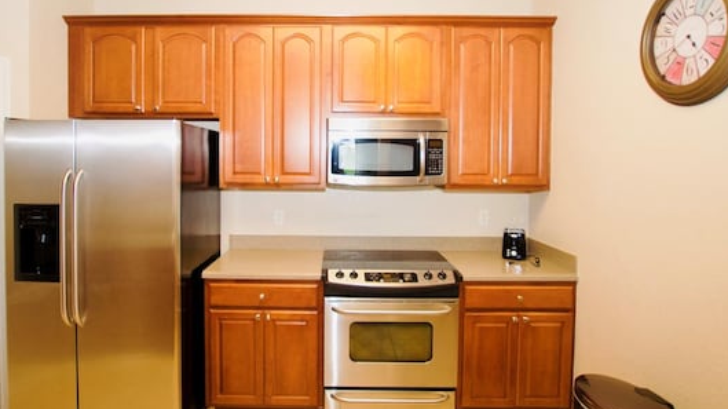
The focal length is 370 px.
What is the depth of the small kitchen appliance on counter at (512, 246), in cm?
248.0
